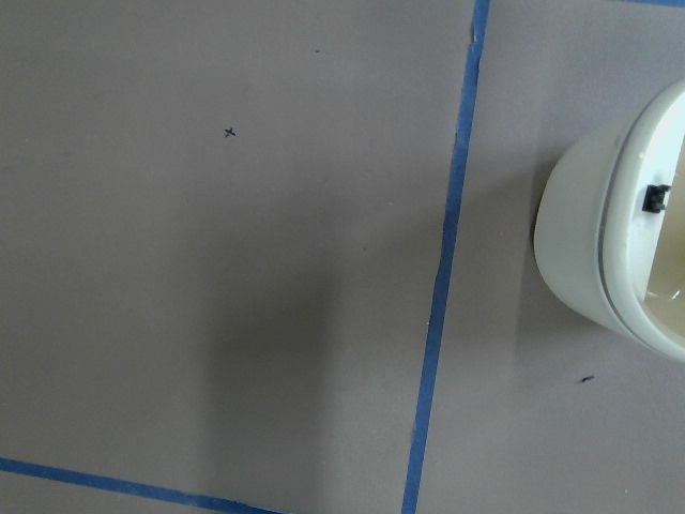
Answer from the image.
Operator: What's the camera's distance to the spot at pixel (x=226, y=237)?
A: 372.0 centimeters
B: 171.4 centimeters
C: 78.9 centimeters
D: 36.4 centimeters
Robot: D
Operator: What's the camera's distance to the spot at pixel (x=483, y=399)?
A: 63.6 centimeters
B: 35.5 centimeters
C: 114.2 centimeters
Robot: B
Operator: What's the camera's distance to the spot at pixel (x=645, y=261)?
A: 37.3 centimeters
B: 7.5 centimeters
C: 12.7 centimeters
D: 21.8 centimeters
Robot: D
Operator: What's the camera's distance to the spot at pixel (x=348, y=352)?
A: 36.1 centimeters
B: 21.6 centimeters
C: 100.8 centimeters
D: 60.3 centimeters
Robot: A
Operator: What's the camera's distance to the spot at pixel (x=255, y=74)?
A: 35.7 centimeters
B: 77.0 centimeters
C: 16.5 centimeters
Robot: A
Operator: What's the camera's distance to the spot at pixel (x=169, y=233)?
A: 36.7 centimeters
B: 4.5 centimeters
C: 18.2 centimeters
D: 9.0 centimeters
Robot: A
